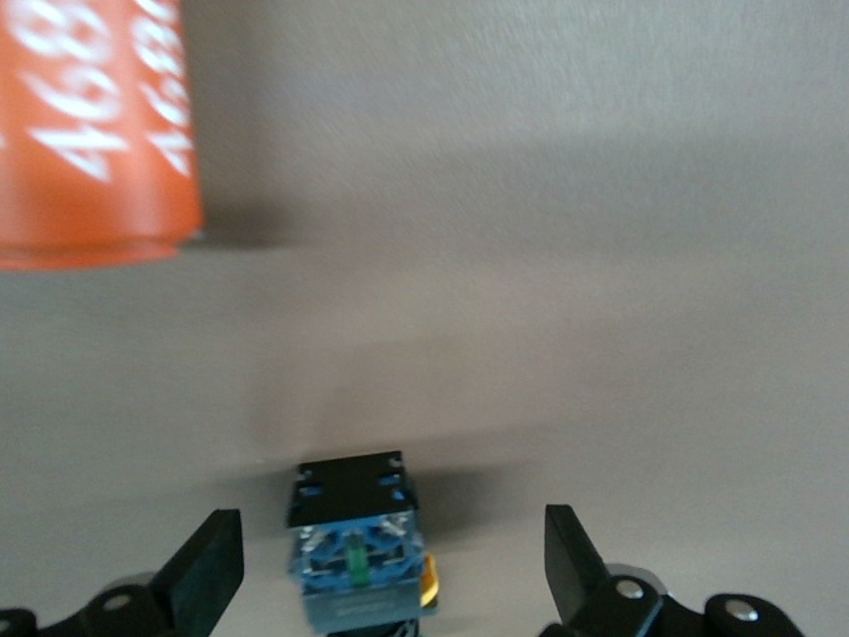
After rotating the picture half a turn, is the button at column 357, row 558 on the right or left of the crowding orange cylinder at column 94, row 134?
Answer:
Left.
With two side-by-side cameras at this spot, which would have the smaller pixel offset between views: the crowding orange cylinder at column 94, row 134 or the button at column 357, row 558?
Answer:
The button.
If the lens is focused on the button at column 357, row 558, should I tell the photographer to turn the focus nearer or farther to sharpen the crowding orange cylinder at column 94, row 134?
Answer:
Nearer.
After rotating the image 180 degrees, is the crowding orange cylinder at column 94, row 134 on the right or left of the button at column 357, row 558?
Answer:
Right.
